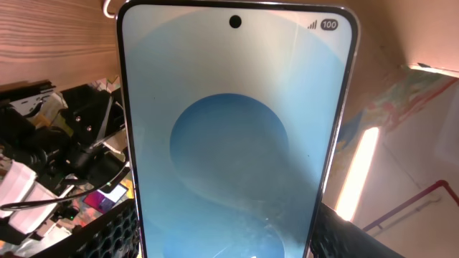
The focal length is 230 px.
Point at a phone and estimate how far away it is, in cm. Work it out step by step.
Location: (237, 67)
Opposite edges: (127, 128), (337, 128)
Size in pixels = 337 - 127 = 210 px
Real size: about 6.9 cm
Depth = focal length * real size / size in pixels = 230 * 6.9 / 210 = 7.6 cm
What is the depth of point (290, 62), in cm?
6.8
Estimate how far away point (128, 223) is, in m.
0.08
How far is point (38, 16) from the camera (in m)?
0.38
